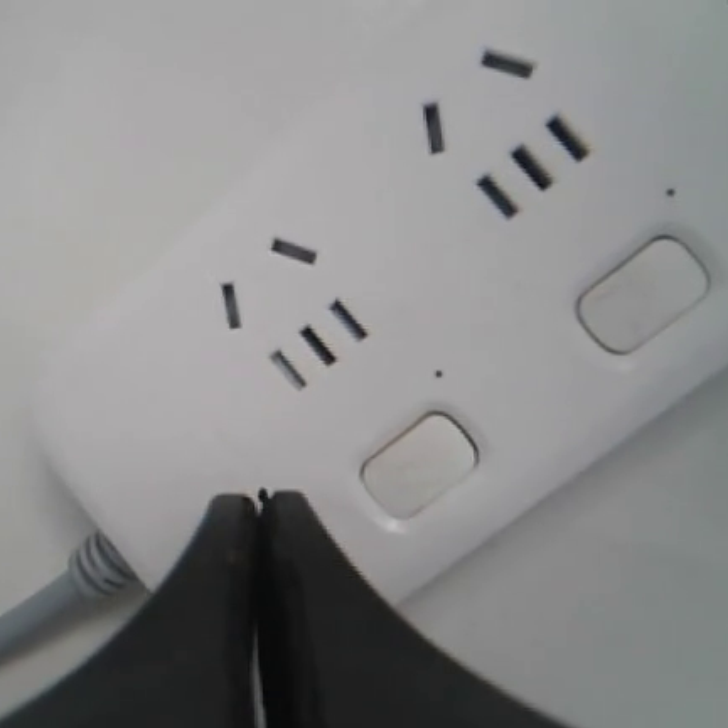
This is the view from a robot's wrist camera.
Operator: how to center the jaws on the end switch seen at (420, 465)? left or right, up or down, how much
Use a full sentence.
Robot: To line the gripper up with the end switch seen at (420, 465), it should move 0.024 metres right and 0.013 metres up.
